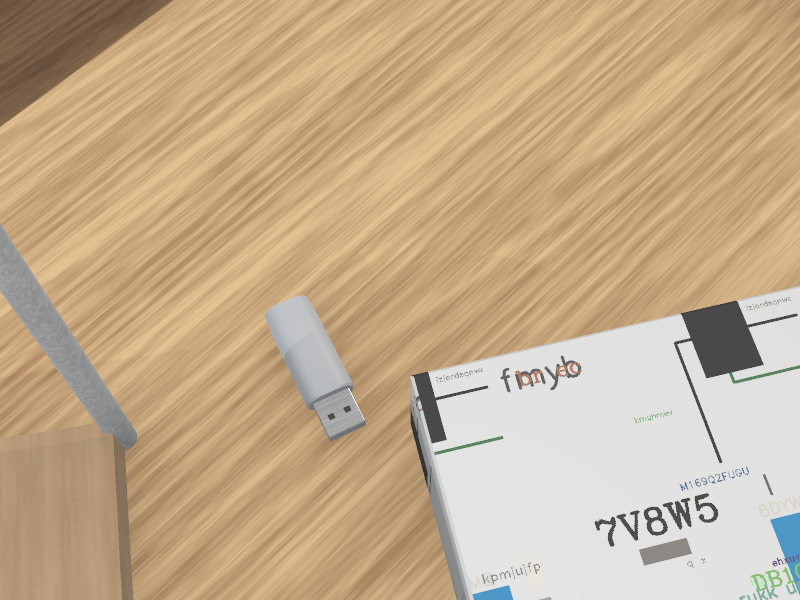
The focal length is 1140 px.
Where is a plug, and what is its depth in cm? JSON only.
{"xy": [315, 365], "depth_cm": 34.7}
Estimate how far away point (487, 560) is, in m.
0.29
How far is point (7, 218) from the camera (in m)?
0.38
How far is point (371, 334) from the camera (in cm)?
36.3
